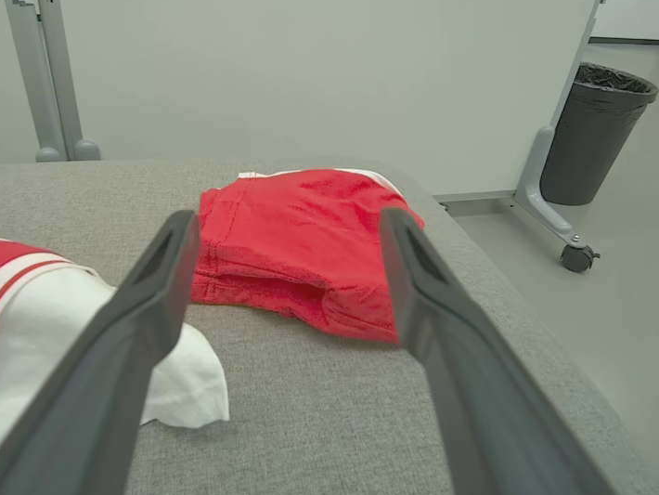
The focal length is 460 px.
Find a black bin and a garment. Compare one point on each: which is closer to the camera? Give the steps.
Black bin: at (609, 97), depth ≈ 96.6 cm
Garment: at (291, 263), depth ≈ 26.9 cm
Compare the depths: 26.9 < 96.6
Closer: garment
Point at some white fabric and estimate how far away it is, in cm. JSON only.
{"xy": [52, 306], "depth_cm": 20.7}
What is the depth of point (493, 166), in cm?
99.5
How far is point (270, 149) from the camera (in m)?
0.85
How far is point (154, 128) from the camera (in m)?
0.79
